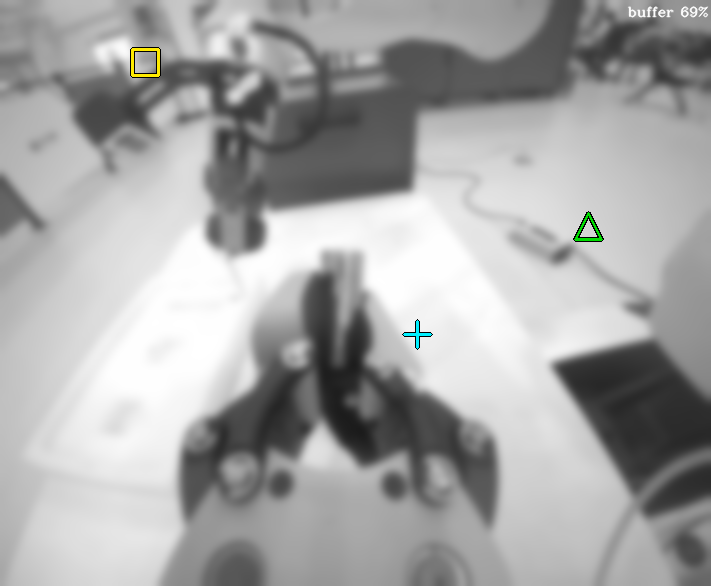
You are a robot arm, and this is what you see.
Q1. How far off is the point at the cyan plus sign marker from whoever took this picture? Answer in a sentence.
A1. The distance between the lens and the point at the cyan plus sign marker is 354 millimetres.

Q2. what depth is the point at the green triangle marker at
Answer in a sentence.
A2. The point at the green triangle marker has a depth from the camera of 1454 millimetres.

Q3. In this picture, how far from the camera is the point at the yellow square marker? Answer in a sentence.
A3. Relative to the camera, the point at the yellow square marker sits at a depth of 4238 millimetres.

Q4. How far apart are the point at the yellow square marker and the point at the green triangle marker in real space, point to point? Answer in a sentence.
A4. In the real scene, the point at the yellow square marker and the point at the green triangle marker are separated by 6700 millimetres, point to point.

